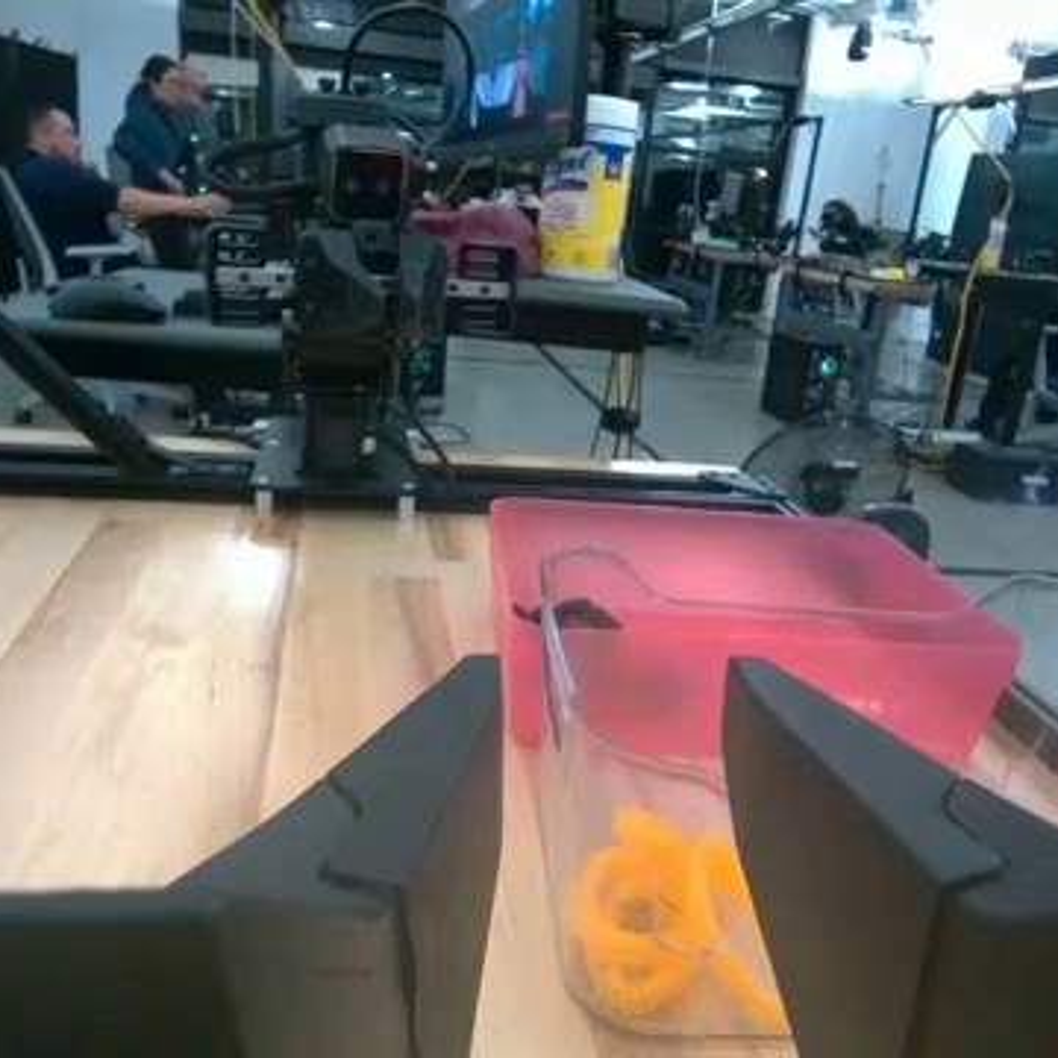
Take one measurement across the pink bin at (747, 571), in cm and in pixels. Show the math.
Real span ≈ 24.5 cm
Opposite edges: (497, 623), (1016, 652)
Span in the image = √((1016 − 497)² + (652 − 623)²) = 520 px
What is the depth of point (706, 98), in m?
5.443
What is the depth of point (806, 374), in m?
4.761
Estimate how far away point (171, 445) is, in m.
0.805
